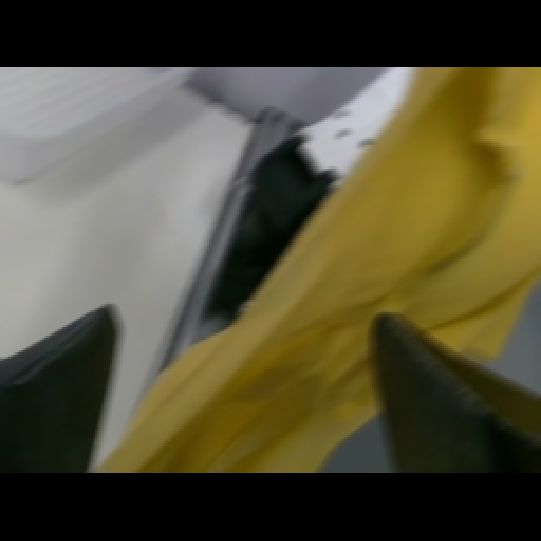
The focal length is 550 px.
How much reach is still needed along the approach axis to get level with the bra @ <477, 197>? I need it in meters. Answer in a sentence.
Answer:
Counting only the direction the gripper points, the bra @ <477, 197> is ahead of the jaw tips by 0.017 metres.
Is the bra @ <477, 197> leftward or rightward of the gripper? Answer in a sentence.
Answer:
The bra @ <477, 197> lies to the gripper's right.
